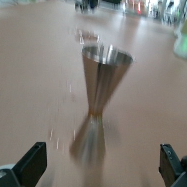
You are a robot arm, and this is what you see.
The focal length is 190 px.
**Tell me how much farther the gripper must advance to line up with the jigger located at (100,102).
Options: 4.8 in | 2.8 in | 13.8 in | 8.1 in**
2.8 in

